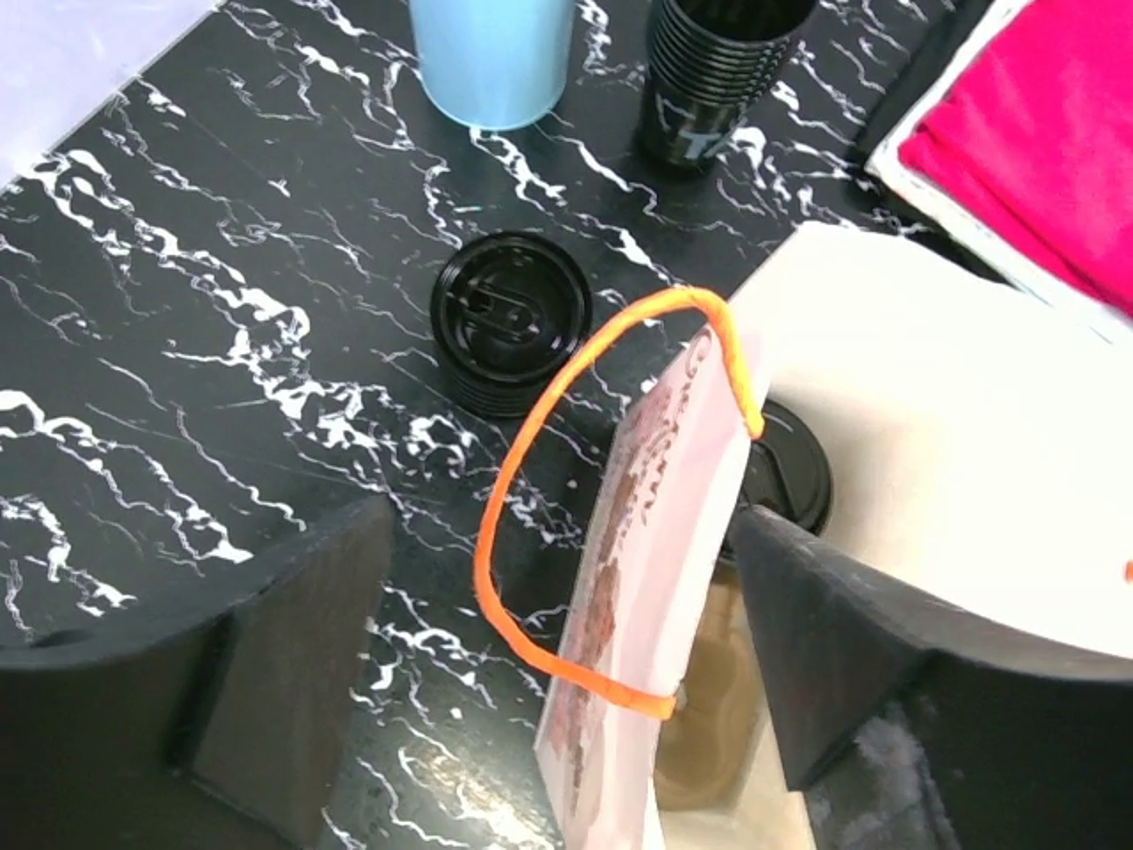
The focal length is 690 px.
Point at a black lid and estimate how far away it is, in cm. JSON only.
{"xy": [514, 309], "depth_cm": 39.5}
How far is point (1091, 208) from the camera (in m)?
0.463
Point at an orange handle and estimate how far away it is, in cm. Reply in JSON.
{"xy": [631, 695], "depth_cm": 17.8}
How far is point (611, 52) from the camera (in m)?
0.513
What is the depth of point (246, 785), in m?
0.082
